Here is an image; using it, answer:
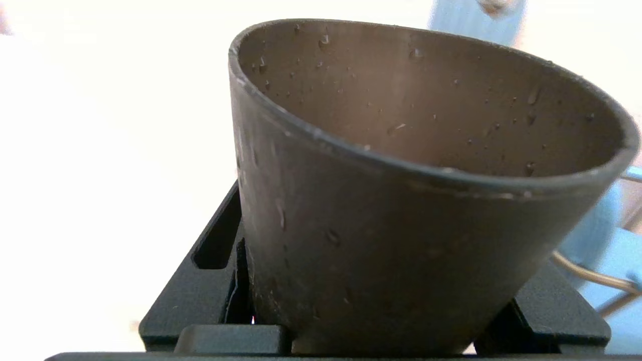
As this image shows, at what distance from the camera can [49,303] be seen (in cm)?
24.6

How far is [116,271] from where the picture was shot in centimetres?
27.7

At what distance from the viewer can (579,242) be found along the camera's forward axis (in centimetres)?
58.8

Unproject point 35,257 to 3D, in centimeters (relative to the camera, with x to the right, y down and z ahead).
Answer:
(-25.1, 6.4, 28.1)

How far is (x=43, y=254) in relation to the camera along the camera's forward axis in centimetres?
28.5

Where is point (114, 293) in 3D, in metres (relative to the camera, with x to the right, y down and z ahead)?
(-0.167, 0.088, 0.259)

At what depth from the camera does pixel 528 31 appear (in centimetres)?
92.1

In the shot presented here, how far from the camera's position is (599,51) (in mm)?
895

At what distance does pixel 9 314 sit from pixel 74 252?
0.064m

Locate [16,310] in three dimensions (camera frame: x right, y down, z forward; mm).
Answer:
(-226, 94, 239)

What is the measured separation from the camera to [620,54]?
88.4 centimetres

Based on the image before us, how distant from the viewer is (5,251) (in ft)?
0.934

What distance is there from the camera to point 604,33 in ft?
2.863

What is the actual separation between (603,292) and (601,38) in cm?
69.4
